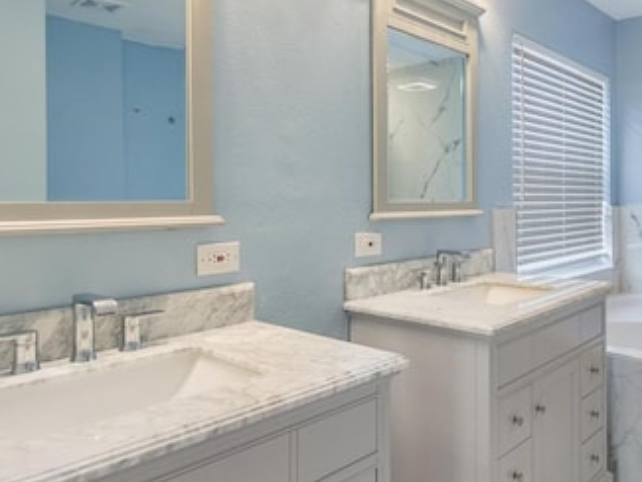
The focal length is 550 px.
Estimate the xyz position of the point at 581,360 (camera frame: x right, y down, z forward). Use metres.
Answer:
(0.95, 0.43, 1.92)

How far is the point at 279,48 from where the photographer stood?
1640mm

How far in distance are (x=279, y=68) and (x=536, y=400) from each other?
1.28 metres

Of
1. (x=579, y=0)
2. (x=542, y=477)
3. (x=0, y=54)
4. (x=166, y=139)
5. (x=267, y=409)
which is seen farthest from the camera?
(x=579, y=0)

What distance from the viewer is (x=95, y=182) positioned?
1.34m

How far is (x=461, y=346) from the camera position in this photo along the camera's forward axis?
1.53 m

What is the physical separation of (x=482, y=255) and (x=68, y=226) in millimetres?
1655

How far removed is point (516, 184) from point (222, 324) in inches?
68.4

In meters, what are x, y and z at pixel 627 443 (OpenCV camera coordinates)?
(1.30, 0.86, 2.24)

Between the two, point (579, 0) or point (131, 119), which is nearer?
point (131, 119)

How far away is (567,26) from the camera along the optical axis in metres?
2.98

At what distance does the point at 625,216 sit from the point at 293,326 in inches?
110

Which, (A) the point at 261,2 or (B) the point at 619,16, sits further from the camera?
(B) the point at 619,16

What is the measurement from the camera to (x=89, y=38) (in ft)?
4.36

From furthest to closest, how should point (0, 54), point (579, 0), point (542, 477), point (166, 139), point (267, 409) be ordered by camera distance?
point (579, 0), point (542, 477), point (166, 139), point (0, 54), point (267, 409)

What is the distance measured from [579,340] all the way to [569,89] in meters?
1.81

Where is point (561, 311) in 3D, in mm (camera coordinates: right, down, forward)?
(804, 233, 1759)

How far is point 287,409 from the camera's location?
99 cm

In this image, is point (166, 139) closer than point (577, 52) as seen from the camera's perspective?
Yes

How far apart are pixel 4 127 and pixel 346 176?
940mm

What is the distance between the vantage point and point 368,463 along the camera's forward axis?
1.17m

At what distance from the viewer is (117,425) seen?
900mm

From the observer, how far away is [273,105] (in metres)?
1.64
